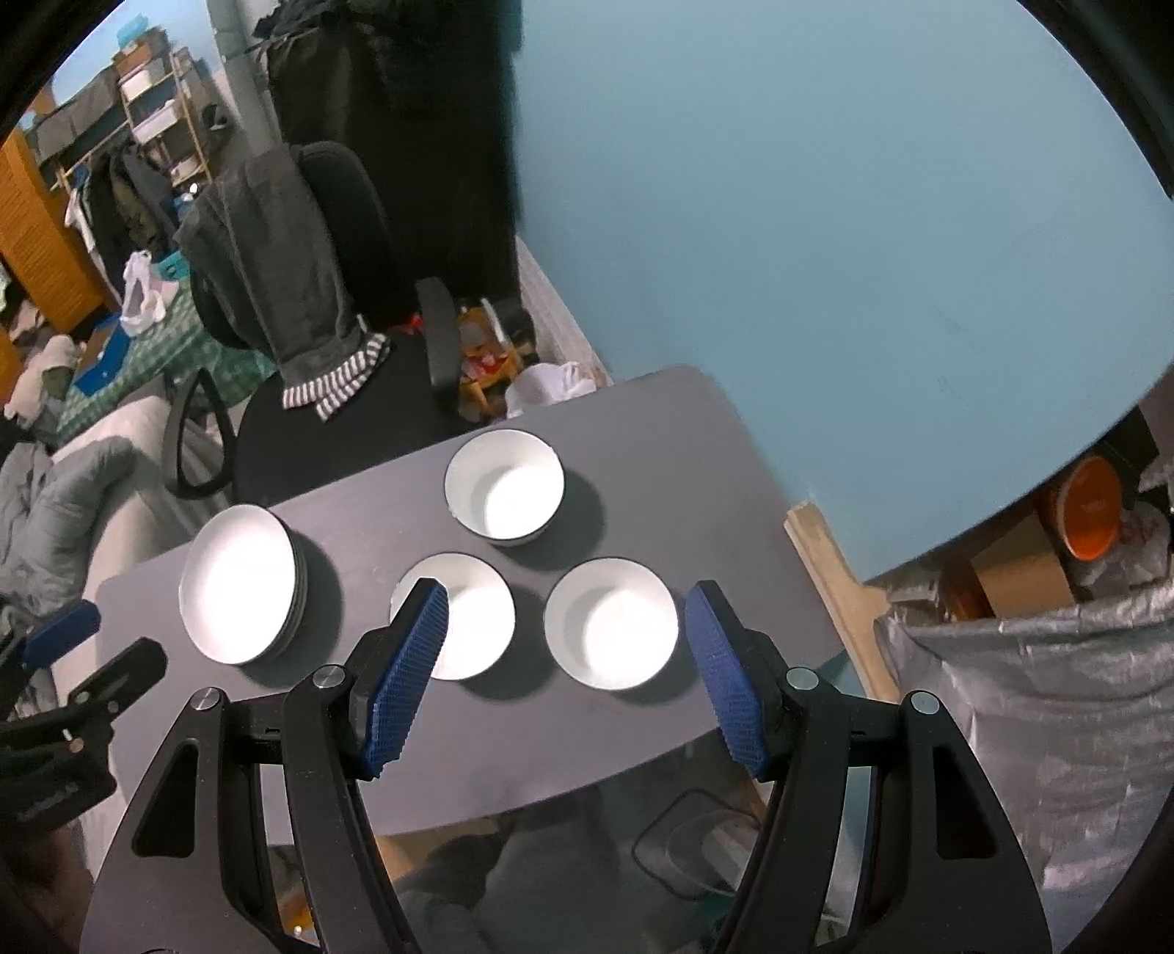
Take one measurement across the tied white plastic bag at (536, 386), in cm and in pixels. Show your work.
Physical span ≈ 17.5 cm
Edges: (506, 396), (585, 372)
Apparent span = sqrt((585 - 506)^2 + (396 - 372)^2) = 83 px
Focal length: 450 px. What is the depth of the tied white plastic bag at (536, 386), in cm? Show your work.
Depth = focal length * physical span / apparent span = 450 * 17.5 / 83 = 94.9 cm
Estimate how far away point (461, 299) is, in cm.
120.2
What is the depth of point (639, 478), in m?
0.463
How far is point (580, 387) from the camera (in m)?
0.879
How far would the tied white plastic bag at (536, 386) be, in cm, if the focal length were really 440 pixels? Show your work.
Depth = focal length * physical span / apparent span = 440 * 17.5 / 83 = 92.8 cm
